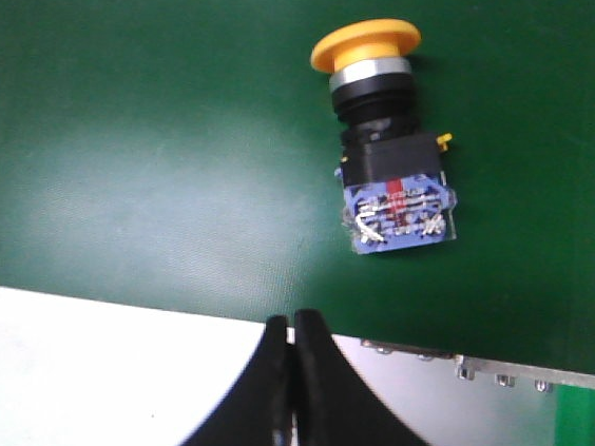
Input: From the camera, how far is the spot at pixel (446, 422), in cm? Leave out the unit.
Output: 26.2
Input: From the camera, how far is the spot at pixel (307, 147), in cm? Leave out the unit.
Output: 20.7
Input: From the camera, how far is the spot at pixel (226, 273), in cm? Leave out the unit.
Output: 20.5
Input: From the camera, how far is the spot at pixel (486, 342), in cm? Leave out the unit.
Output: 19.5
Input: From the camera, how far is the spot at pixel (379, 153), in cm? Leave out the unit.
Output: 18.3
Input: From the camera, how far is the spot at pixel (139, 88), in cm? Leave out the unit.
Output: 21.4
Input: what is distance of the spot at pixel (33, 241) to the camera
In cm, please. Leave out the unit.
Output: 21.2
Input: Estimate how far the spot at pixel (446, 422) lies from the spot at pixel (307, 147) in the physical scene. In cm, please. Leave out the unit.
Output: 15.7
